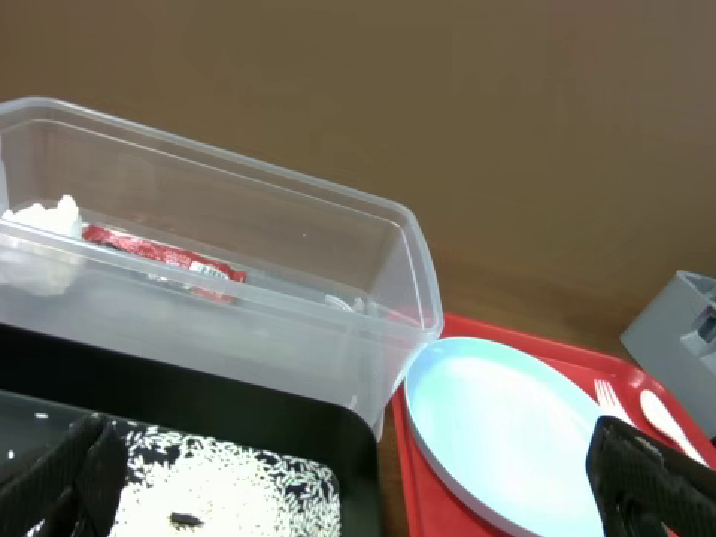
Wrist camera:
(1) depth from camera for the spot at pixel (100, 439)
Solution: Approx. 8.7 centimeters.
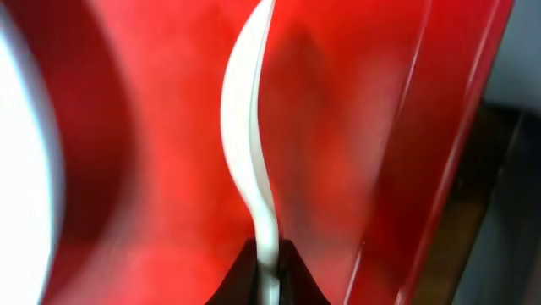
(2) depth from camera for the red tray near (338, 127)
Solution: Approx. 9.3 centimeters.
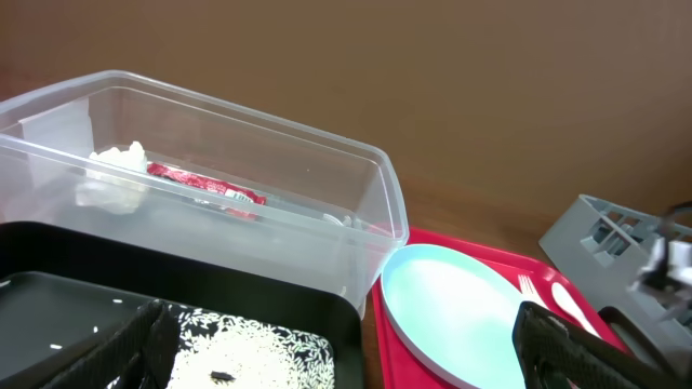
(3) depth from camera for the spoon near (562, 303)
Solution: Approx. 43.4 centimeters.
